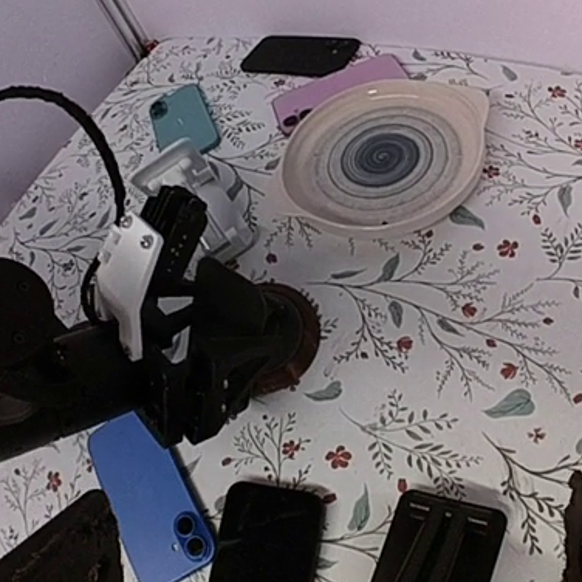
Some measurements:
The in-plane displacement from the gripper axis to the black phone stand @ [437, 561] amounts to 5.3cm right and 16.4cm down.
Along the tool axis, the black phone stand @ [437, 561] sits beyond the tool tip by 8.8cm.
